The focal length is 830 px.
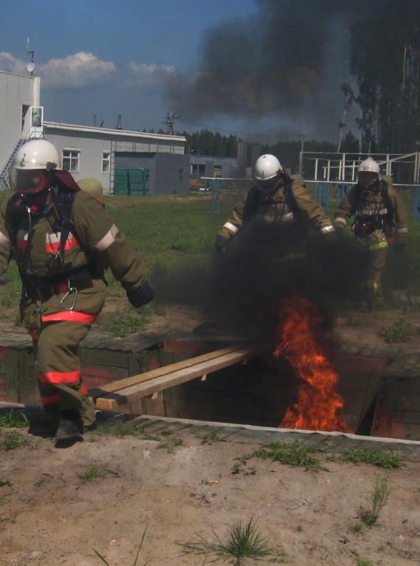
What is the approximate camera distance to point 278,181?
25.6 ft

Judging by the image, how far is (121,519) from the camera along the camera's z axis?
358cm

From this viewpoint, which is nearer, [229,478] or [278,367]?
[229,478]

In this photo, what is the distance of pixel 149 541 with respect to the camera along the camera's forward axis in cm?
338

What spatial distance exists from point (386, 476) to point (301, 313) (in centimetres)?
325

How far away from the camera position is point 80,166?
147ft

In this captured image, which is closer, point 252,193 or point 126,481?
point 126,481

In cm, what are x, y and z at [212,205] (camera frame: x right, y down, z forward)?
(7, -199, 2099)

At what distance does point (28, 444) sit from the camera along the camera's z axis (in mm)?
4575

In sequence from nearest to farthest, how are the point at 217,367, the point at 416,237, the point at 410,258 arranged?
the point at 217,367 → the point at 410,258 → the point at 416,237

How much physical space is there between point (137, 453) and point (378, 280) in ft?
18.2

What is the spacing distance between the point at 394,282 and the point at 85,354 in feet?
18.1

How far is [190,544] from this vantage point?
334 centimetres

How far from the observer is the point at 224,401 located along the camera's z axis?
705cm

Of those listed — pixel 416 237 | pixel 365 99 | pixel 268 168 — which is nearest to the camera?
pixel 268 168

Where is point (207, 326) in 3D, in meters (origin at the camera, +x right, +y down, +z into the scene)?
(-0.03, 0.40, 7.69)

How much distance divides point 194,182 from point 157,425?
145 feet

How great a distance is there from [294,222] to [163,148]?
148 ft

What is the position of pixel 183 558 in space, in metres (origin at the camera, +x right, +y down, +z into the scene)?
(-0.10, 1.07, 3.23)

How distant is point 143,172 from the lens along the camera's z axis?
4511 centimetres

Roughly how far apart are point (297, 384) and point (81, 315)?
2.61 meters

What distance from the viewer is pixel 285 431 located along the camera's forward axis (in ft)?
15.5

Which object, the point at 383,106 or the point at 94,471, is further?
the point at 383,106
